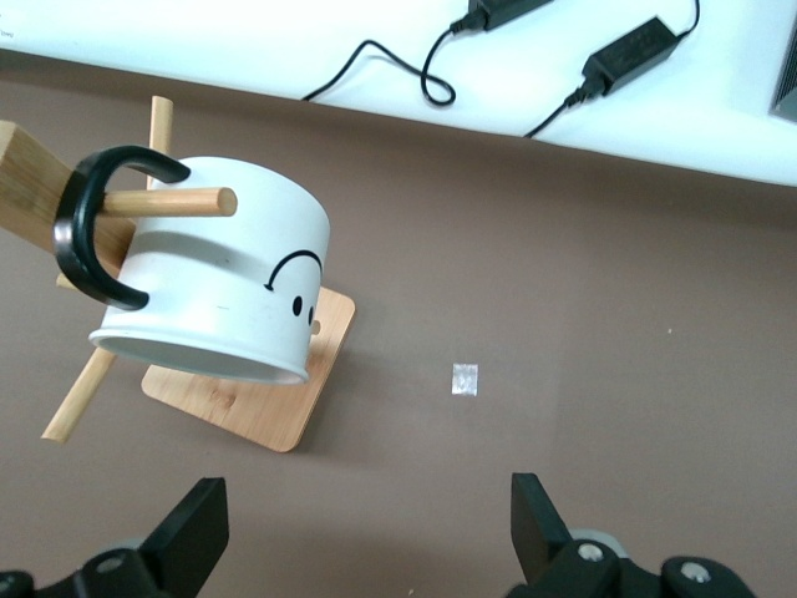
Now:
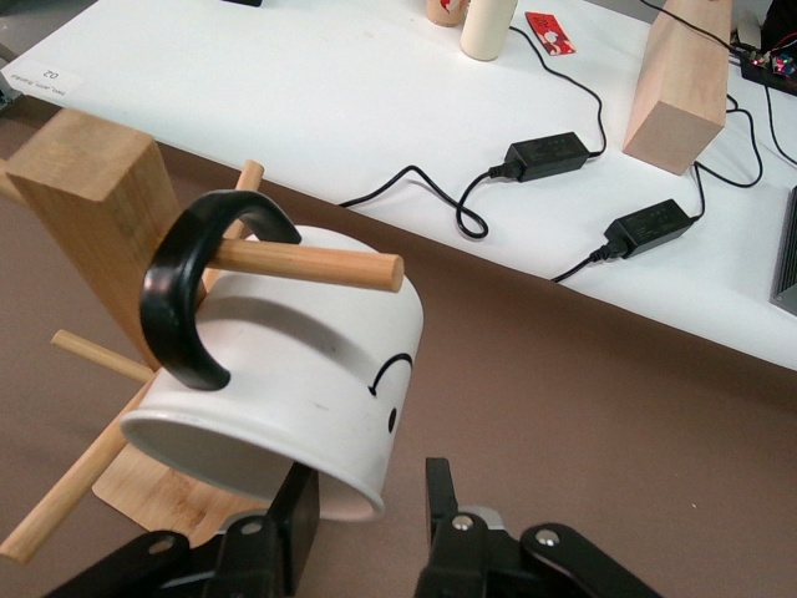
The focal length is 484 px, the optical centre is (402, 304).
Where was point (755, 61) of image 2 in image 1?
out of view
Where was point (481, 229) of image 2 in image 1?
[448, 95]
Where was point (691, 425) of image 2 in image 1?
[670, 257]
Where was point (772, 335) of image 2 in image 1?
[767, 150]
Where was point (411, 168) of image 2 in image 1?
[367, 43]
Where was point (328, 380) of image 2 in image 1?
[225, 285]
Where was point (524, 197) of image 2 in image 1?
[493, 48]
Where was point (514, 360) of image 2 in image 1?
[491, 224]
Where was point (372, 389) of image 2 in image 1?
[269, 286]
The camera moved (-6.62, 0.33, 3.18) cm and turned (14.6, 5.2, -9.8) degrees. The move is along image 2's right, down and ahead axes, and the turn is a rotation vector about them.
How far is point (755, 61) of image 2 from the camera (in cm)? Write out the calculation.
In image 1: out of view, so can't triangulate
Estimated depth ≈ 91.4 cm
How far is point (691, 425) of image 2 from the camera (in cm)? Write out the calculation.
In image 1: (670, 257)
Lens distortion: small
With the camera's turn undone = (670, 257) rotated by (-14.6, -5.2, 9.8) degrees = (613, 422)
Parallax in x = 613 − 691 = -78 px
Pixels from centre = 613 − 402 = 211 px
Depth = (focal length × move right − pixels from centre × move ahead) ÷ parallax = (484 × (-6.62) − 211 × 3.18) ÷ (-78) = (-3204.08 − 670.98) ÷ (-78) = -3875.06 ÷ (-78) = 49.7 cm
